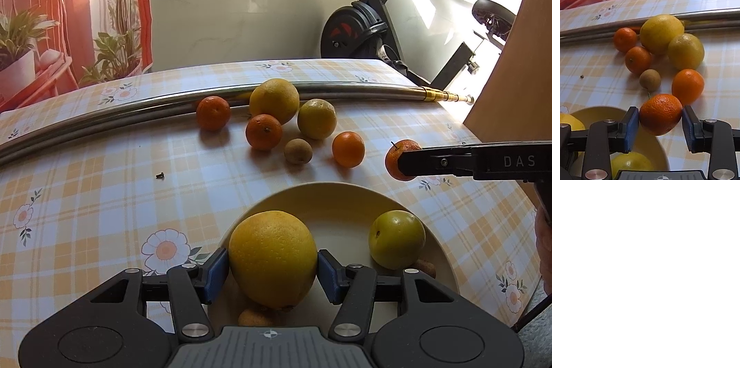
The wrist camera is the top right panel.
<question>Ignore everything else; how wide is the mandarin @ (661, 113)?</question>
<answer>approximately 0.029 m</answer>
